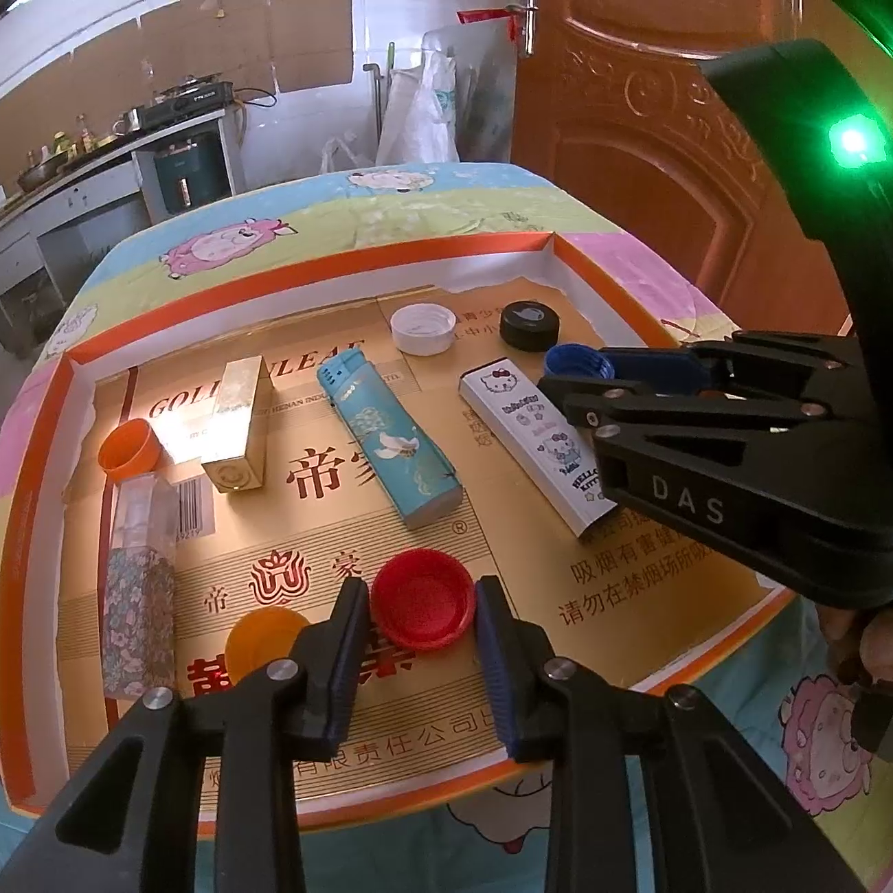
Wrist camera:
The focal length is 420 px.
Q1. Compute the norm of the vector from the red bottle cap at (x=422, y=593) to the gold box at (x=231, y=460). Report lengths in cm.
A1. Looks like 7.8 centimetres.

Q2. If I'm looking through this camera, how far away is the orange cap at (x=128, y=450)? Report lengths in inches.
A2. 6.1 inches or so.

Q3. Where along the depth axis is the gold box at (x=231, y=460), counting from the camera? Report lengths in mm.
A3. 135 millimetres, roughly.

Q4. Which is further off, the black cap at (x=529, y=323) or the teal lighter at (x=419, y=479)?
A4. The black cap.

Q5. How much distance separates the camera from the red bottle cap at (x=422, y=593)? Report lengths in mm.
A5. Somewhere near 123 millimetres.

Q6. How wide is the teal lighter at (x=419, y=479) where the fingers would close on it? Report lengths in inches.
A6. 0.8 inches, roughly.

